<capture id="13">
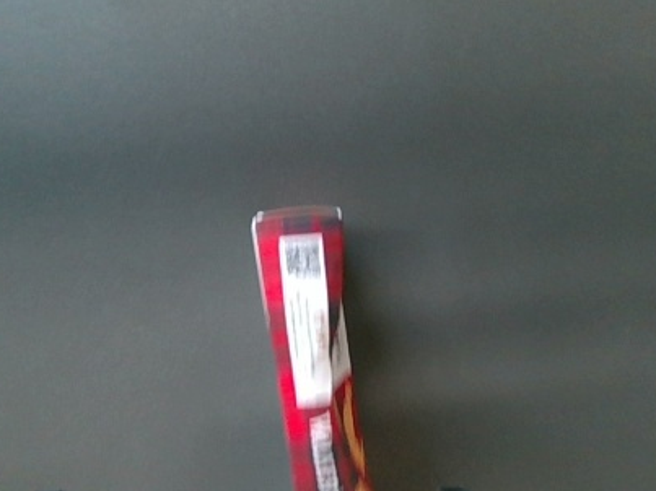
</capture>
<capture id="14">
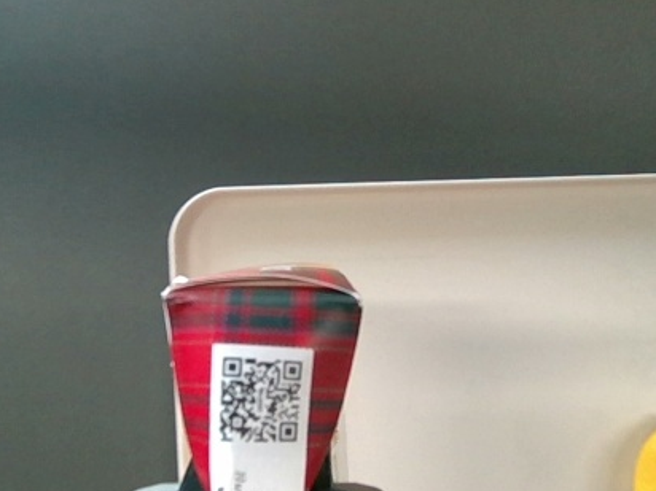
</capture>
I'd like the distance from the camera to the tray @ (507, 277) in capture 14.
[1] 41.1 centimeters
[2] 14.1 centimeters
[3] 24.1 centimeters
1
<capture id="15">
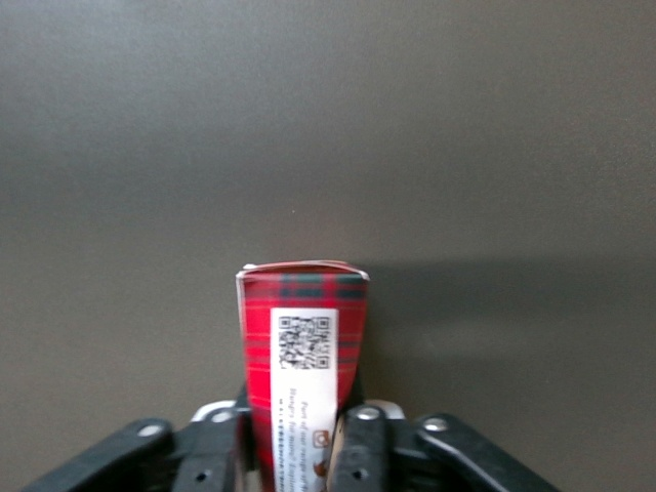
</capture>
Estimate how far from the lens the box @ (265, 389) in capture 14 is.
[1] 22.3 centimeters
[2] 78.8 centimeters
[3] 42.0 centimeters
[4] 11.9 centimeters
4
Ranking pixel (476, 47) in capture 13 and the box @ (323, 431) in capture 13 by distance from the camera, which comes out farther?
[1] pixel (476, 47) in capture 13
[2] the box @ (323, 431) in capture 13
1
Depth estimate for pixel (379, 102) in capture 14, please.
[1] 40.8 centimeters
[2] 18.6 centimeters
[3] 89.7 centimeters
1
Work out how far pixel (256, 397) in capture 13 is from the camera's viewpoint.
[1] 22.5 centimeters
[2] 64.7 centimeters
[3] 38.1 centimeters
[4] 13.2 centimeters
3
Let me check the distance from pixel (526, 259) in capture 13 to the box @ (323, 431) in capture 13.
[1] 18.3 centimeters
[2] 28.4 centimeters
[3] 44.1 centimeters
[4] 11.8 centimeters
1
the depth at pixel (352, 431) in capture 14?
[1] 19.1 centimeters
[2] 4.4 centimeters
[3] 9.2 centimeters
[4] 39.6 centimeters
4
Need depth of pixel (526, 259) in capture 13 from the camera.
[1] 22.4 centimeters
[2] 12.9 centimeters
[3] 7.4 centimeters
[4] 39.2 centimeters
4
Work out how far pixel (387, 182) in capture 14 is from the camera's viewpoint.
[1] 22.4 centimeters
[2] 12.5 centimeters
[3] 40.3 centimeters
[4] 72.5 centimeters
3
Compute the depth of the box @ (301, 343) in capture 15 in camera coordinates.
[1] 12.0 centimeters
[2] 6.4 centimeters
1
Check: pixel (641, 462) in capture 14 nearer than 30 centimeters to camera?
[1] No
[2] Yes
1
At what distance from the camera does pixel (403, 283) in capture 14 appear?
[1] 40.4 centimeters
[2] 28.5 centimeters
1
